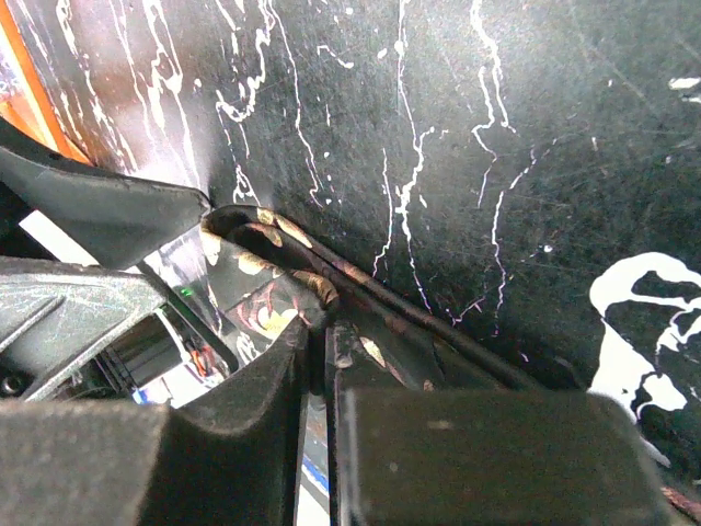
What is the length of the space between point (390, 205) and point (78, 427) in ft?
0.35

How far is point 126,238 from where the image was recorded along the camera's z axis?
0.786ft

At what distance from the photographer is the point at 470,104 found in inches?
3.76

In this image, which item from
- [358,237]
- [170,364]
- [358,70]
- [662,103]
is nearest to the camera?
[662,103]

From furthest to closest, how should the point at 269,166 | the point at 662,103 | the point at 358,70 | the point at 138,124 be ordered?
1. the point at 138,124
2. the point at 269,166
3. the point at 358,70
4. the point at 662,103

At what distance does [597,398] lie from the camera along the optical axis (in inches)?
1.37

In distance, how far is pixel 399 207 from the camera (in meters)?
0.13

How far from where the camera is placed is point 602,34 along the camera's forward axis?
2.84 inches

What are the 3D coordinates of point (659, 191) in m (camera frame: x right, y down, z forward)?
(0.050, -0.012, 0.077)

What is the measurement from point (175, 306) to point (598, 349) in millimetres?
360

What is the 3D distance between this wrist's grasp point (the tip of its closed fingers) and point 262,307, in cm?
2.0

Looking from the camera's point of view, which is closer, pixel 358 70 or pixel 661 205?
pixel 661 205

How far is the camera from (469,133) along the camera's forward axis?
9.9 centimetres

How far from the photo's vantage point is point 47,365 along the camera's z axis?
183mm

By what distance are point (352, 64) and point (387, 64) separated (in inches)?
0.47

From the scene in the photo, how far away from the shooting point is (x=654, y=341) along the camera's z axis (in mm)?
90

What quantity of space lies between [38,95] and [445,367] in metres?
0.34

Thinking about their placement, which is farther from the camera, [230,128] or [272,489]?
[230,128]

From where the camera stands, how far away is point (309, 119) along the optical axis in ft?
0.45

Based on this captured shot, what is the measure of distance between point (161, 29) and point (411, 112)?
12.6 cm

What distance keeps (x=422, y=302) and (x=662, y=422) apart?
0.211ft

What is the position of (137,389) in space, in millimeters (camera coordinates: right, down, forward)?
(-178, 105, 390)

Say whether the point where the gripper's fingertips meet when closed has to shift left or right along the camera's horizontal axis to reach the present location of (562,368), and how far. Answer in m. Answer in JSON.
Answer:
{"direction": "right", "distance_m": 0.060}

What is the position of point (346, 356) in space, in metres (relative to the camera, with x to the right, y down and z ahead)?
(-0.001, 0.021, 0.104)

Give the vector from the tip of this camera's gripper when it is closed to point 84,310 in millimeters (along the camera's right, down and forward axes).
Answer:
(-86, -2, 21)

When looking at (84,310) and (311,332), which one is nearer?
(311,332)

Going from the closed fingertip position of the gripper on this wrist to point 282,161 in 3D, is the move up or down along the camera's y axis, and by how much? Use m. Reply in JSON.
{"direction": "up", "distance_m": 0.054}
